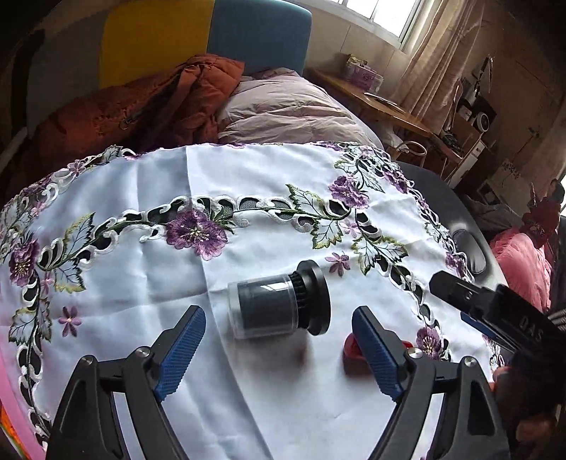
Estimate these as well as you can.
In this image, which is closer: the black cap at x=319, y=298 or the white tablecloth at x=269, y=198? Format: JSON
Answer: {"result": "black cap"}
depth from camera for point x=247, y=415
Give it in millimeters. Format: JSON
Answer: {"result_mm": 122}
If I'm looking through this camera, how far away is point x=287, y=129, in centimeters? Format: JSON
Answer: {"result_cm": 39}
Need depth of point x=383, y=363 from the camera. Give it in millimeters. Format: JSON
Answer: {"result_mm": 74}
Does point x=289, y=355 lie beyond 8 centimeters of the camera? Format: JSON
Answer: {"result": true}
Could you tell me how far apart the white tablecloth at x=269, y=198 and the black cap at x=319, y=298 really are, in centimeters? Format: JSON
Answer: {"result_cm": 14}
